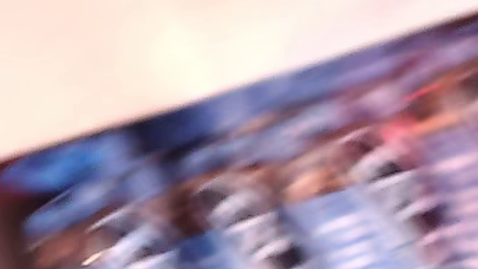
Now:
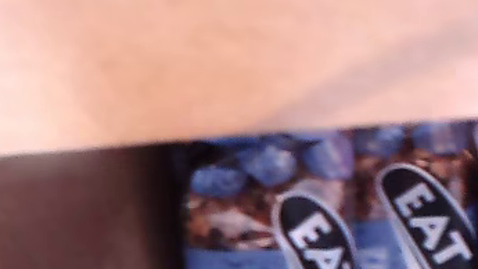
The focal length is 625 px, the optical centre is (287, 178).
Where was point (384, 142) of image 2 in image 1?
[198, 163]
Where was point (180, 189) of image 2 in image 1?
[28, 231]
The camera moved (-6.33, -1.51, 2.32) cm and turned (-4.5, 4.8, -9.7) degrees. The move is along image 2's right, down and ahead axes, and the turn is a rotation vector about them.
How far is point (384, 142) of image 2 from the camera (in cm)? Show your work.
In image 1: (198, 163)
Lens distortion: small
With the camera's turn undone = (198, 163) rotated by (4.5, -4.8, 9.7) degrees = (151, 94)
Parallax in x = 151 - 384 = -233 px
Pixels from centre = 151 - 287 = -136 px
Depth = (focal length * move right - pixels from centre * move ahead) / parallax = (625 * (-6.33) - (-136) * 2.32) / (-233) = (-3956.25 - (-315.52)) / (-233) = -3640.73 / (-233) = 15.6 cm
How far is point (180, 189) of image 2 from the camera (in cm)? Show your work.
In image 1: (28, 231)
Lens distortion: small
With the camera's turn undone = (28, 231) rotated by (4.5, -4.8, 9.7) degrees = (-37, 133)
Parallax in x = -37 - 180 = -217 px
Pixels from centre = -37 - 287 = -324 px
Depth = (focal length * move right - pixels from centre * move ahead) / parallax = (625 * (-6.33) - (-324) * 2.32) / (-217) = (-3956.25 - (-751.68)) / (-217) = -3204.57 / (-217) = 14.8 cm
